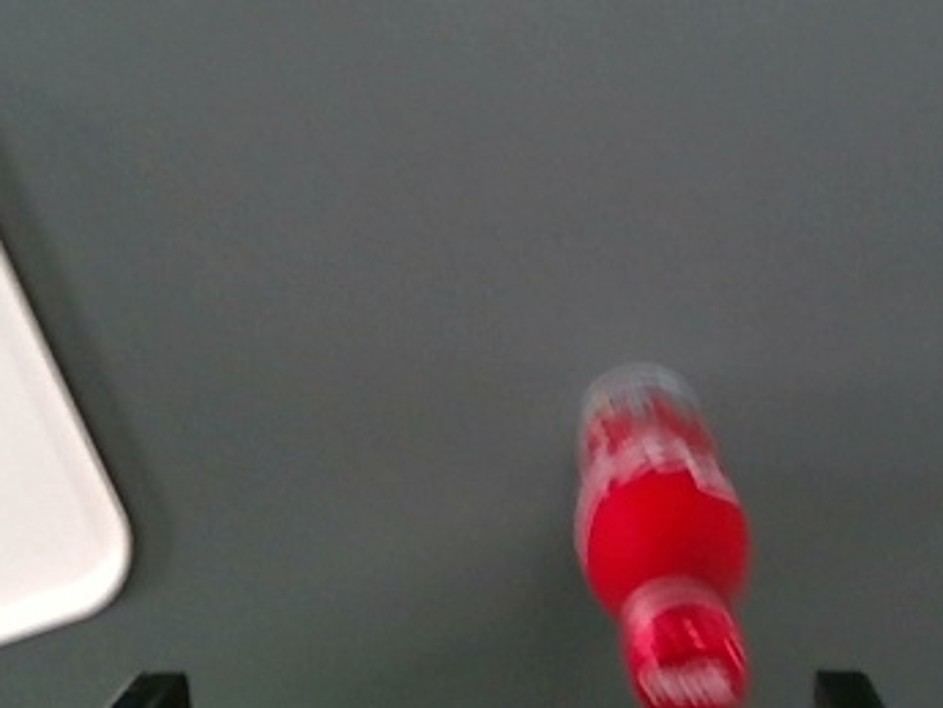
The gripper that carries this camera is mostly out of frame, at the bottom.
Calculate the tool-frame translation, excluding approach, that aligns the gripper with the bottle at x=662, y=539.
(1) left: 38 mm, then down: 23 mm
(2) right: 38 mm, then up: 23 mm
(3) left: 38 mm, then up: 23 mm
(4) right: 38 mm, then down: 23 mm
4

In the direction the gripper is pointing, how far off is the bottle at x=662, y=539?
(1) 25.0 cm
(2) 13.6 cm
2

